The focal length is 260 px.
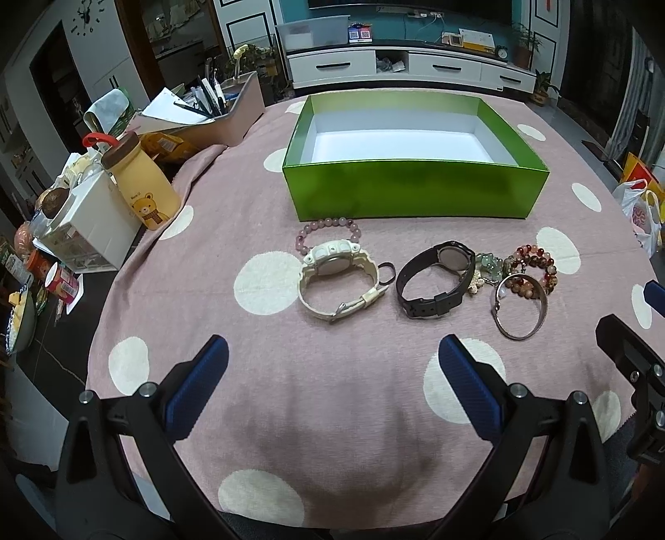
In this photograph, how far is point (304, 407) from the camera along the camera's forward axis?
171 millimetres

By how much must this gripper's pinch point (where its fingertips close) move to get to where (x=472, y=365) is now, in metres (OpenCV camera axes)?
(0.053, 0.004, -0.049)

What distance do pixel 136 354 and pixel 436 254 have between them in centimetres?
32.3

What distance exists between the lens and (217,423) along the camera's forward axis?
0.166 metres

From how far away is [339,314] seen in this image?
19.4 cm

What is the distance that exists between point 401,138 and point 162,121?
376 millimetres

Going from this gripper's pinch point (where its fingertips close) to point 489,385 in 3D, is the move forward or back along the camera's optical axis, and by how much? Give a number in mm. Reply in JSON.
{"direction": "back", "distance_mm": 62}

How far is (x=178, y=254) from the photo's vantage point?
27.5 cm

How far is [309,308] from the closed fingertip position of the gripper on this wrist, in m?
0.071

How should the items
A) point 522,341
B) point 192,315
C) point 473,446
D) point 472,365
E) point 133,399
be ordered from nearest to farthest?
1. point 133,399
2. point 472,365
3. point 473,446
4. point 522,341
5. point 192,315

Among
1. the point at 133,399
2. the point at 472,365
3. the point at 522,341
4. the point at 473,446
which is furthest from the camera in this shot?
the point at 522,341

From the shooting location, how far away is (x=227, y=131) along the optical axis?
0.383 metres

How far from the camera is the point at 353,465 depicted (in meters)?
0.141

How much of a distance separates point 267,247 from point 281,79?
1.858 meters

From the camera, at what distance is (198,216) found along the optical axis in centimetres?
30.8

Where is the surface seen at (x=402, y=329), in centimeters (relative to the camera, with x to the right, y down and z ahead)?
(5.7, 5.3, 19.7)

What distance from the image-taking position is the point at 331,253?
0.198 metres

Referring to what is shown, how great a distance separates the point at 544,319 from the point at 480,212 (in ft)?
0.439

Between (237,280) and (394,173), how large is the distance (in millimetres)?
182

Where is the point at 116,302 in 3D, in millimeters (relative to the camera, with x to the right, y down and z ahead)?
(-267, 48, 230)

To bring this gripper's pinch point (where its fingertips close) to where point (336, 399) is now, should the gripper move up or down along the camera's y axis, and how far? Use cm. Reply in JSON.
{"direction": "down", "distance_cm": 6.7}

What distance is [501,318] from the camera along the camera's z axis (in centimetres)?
18.6

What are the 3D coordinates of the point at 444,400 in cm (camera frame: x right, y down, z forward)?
(8.5, 10.3, 15.9)

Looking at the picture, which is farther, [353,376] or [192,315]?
[192,315]

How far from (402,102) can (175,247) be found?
384 mm

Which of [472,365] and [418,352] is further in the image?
[418,352]
